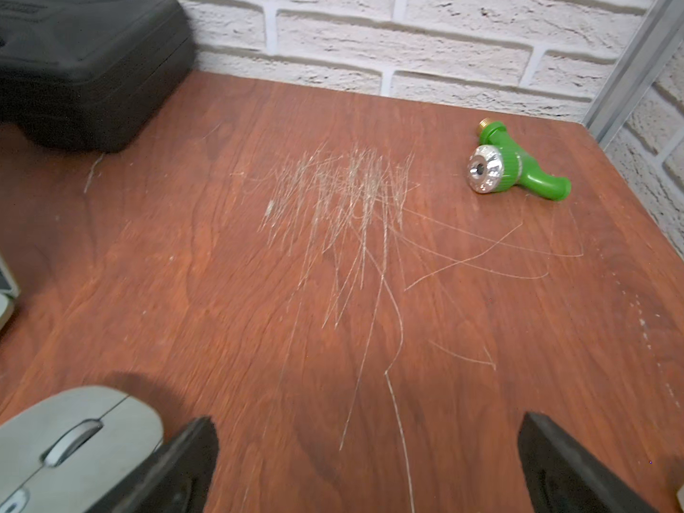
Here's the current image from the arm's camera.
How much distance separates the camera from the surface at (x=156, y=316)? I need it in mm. 196 millimeters.
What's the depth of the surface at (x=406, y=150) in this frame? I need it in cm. 31.5 centimeters.
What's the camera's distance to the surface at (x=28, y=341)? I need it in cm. 18.4 centimeters.
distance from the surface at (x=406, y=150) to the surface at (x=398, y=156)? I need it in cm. 1.4 centimeters.
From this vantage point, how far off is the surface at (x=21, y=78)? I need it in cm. 23.9 centimeters.
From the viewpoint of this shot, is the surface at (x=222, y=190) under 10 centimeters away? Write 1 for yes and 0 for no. 0
